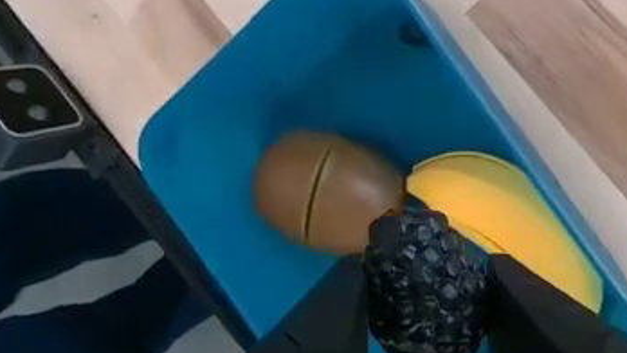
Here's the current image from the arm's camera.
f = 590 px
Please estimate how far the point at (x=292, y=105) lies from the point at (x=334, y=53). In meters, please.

Approximately 0.033 meters.

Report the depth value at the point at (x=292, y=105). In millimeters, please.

Roughly 280 millimeters.

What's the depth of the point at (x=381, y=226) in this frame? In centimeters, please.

Depth: 10.0 centimeters.

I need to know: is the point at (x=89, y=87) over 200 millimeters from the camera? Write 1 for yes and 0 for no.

1

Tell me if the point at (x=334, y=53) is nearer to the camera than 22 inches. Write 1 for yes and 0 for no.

1

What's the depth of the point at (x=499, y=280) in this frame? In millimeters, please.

It's about 91 millimeters away.

